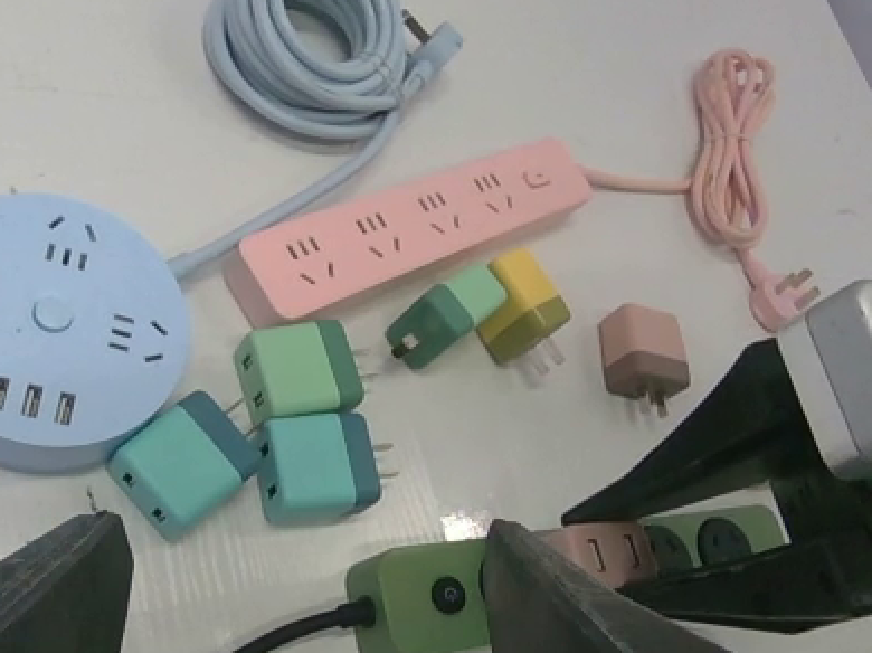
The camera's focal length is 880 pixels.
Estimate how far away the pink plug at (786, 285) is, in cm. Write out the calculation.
Physical span ≈ 3.7 cm
Endpoints: (751, 293), (810, 280)
Span in the image = √((810 - 751)² + (293 - 280)²) = 60 px
Distance = focal length × physical span / span in the image = 880 × 3.7 / 60 = 54.3 cm
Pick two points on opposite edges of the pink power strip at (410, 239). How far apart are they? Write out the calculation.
Physical span ≈ 4.2 cm
Endpoints: (391, 191), (422, 268)
Span in the image = √((422 - 391)² + (268 - 191)²) = 83 px
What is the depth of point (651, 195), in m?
0.566
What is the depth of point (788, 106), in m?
0.685
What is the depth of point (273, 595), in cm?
36.1
